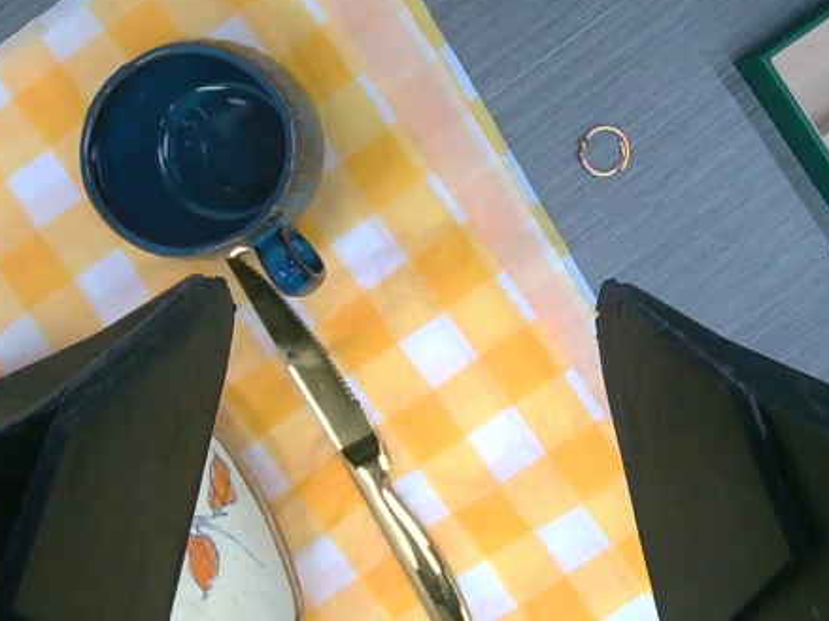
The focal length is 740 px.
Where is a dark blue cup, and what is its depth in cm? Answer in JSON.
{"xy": [203, 133], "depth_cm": 31.7}
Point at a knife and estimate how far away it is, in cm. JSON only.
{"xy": [333, 401], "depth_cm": 32.3}
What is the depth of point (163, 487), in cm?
11.0
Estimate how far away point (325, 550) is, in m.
0.328
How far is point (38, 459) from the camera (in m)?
0.074
